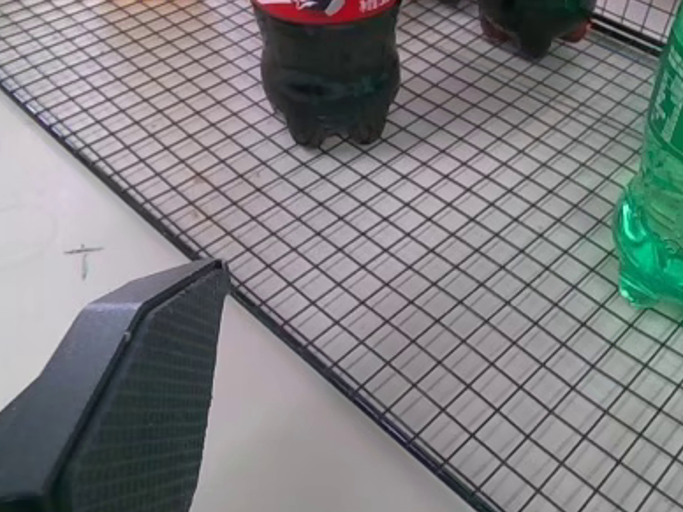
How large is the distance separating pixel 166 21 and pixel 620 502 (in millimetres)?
351

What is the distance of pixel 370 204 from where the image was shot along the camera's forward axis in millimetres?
300

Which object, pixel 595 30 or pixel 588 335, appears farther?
pixel 595 30

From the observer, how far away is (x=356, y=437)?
0.738ft

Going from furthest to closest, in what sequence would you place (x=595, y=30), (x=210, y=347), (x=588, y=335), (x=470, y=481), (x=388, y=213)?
(x=595, y=30) > (x=388, y=213) > (x=588, y=335) > (x=470, y=481) > (x=210, y=347)

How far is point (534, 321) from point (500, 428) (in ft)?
0.157

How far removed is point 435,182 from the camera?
309 mm

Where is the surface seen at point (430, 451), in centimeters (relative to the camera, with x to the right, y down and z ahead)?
(2.9, 6.2, 22.0)

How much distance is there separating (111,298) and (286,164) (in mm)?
243

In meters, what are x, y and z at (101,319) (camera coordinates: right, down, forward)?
(-0.025, 0.007, 0.076)

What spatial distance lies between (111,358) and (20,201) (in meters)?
0.265

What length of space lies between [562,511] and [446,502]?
0.035 meters

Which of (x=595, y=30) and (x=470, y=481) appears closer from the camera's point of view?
(x=470, y=481)

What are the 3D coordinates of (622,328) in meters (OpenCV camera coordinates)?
(0.105, 0.027, 0.251)

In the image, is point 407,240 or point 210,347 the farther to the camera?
point 407,240

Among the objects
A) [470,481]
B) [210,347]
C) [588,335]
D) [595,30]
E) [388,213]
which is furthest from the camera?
[595,30]

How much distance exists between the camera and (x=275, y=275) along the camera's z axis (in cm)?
27.4

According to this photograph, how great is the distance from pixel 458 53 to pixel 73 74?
0.679 feet

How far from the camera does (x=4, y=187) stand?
0.314 m

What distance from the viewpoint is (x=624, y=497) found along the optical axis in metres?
0.208

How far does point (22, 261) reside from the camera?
283mm

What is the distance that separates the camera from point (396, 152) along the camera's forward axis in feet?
1.065

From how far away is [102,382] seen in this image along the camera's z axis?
0.068 m
